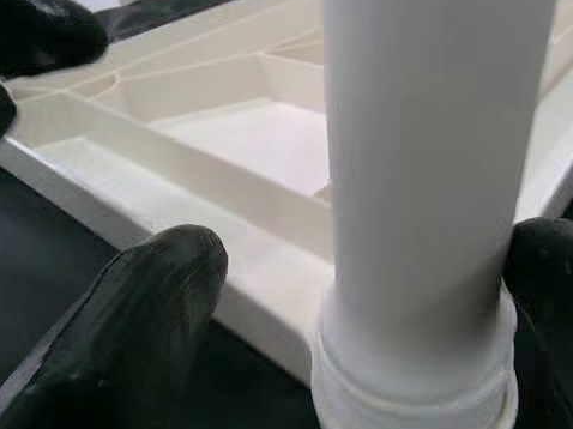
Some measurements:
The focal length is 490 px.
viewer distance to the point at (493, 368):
9.2 centimeters
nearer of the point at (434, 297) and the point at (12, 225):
the point at (434, 297)
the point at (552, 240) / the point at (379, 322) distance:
3.3 centimeters
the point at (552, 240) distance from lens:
7.7 centimeters
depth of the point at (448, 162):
7.0 centimeters
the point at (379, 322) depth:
8.8 centimeters
